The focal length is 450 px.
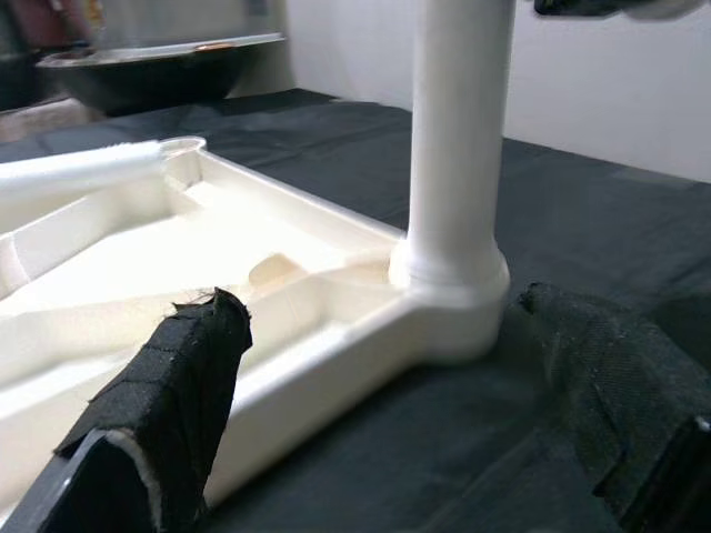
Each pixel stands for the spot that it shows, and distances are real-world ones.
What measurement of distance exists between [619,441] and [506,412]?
0.406ft

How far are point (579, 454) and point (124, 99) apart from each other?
0.889 m

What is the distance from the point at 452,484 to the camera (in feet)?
0.537

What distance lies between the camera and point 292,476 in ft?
0.556

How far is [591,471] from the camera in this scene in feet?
0.245

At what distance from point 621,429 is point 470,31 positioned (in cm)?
14.0

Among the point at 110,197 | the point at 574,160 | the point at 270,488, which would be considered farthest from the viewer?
the point at 574,160

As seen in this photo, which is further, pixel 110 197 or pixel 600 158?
pixel 600 158

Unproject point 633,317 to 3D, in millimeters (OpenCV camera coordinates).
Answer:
(48, 9, 77)

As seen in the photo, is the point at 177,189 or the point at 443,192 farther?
the point at 177,189

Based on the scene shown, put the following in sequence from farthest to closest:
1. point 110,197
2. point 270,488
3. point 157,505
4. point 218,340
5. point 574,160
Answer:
point 574,160 → point 110,197 → point 270,488 → point 218,340 → point 157,505

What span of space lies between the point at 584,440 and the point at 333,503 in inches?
4.30

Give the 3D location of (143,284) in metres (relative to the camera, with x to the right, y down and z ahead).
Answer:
(-0.137, 0.011, 0.290)

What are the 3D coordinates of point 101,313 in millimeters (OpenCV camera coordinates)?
(-125, 23, 222)

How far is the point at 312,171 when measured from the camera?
0.455m

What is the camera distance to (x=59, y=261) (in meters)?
0.318

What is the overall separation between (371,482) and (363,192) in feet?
0.907

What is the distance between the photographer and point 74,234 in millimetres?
329

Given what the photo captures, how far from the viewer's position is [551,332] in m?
0.092

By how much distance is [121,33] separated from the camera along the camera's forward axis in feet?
2.655

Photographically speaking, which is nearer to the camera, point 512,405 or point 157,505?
point 157,505

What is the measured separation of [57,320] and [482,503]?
209 mm

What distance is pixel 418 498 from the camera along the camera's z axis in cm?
16.0
